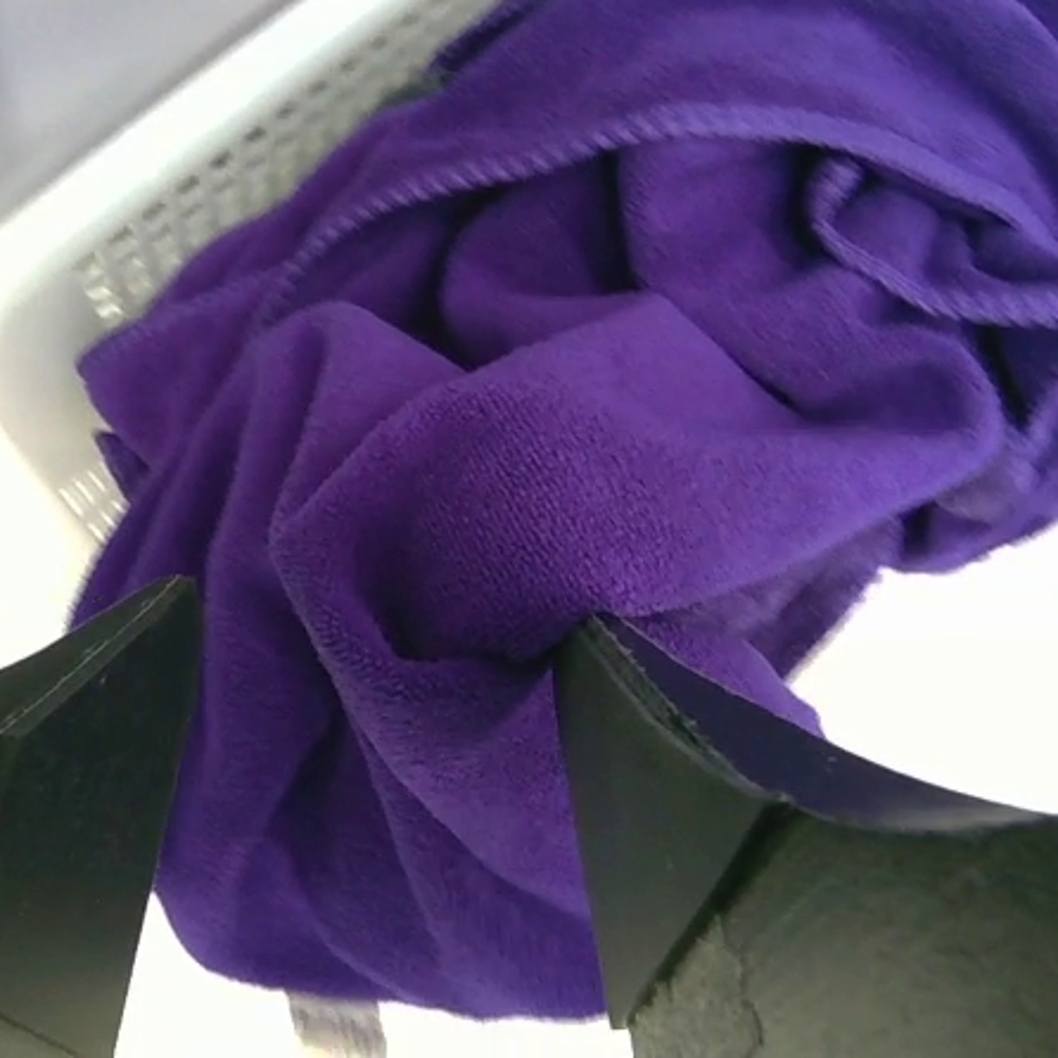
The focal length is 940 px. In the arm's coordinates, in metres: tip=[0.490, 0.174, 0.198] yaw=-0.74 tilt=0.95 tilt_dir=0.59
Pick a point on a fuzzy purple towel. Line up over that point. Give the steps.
Fuzzy purple towel: pixel (743, 297)
Going straight down, the gripper lands at: (371, 606)
Offset right in the picture ~ 0.083 m
Offset up in the picture ~ 0.060 m
Picture right, in the arm's axes = (cos(yaw), sin(yaw)) = (cos(-0.74), sin(-0.74)) = (0.738, -0.674)
Picture up, in the arm's axes = (-sin(yaw), cos(yaw)) = (0.674, 0.738)
Move = offset right * picture right + offset up * picture up = 0.083 * (0.738, -0.674) + 0.060 * (0.674, 0.738) = (0.102, -0.012) m
Goal = tip + move = (0.490, 0.174) + (0.102, -0.012) = (0.592, 0.162) m
Length of the move = sqrt(0.102**2 + (-0.012)**2) = 0.103 m
Lined up to begin with (within 0.02 m)? 0.103 >= 0.02, so no
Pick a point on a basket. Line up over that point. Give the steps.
Basket: pixel (84, 257)
Going straight down, the gripper lands at: (371, 606)
Offset right in the picture ~ -0.048 m
Offset up in the picture ~ 0.073 m
Picture right, in the arm's axes = (cos(yaw), sin(yaw)) = (cos(-0.74), sin(-0.74)) = (0.738, -0.674)
Picture up, in the arm's axes = (-sin(yaw), cos(yaw)) = (0.674, 0.738)
Move = offset right * picture right + offset up * picture up = -0.048 * (0.738, -0.674) + 0.073 * (0.674, 0.738) = (0.014, 0.086) m
Goal = tip + move = (0.490, 0.174) + (0.014, 0.086) = (0.504, 0.260) m
Length of the move = sqrt(0.014**2 + 0.086**2) = 0.087 m
Lined up to begin with (within 0.02 m)? 0.087 >= 0.02, so no
